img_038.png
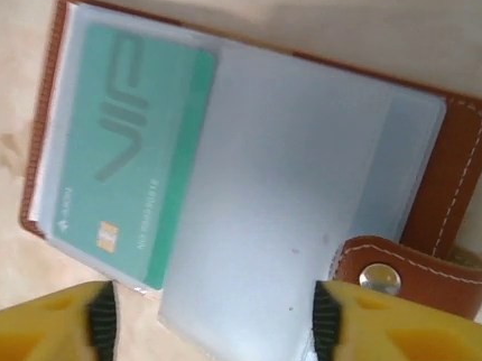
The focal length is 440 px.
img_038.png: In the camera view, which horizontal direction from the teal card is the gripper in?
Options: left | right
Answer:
right
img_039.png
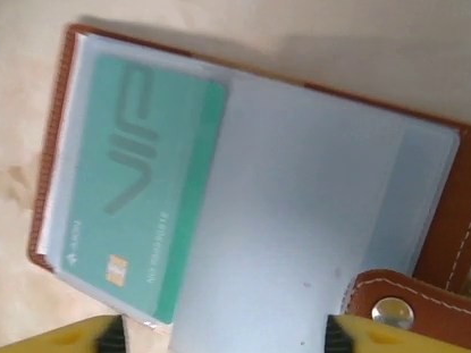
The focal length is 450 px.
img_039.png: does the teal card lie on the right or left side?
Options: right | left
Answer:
left
